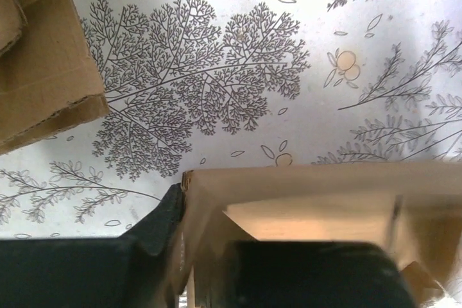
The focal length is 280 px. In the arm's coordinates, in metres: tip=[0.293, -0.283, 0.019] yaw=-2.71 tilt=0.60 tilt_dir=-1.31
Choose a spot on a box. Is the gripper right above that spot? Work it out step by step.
Box: pixel (332, 201)
Where the gripper would land: (189, 186)
Error right in the image ~ 0.083 m
Error up in the image ~ -0.009 m
Image right, in the arm's axes = (cos(yaw), sin(yaw)) = (cos(-2.71), sin(-2.71)) = (-0.908, -0.418)
Image up, in the arm's axes = (-sin(yaw), cos(yaw)) = (0.418, -0.908)
Move = error right * image right + error up * image up = 0.083 * (-0.908, -0.418) + (-0.009) * (0.418, -0.908) = (-0.079, -0.027) m
New position = tip + move = (0.293, -0.283) + (-0.079, -0.027) = (0.214, -0.310) m
Length of the move = sqrt((-0.079)**2 + (-0.027)**2) = 0.083 m
Lined up (within 0.02 m)? 0.083 >= 0.02, so no
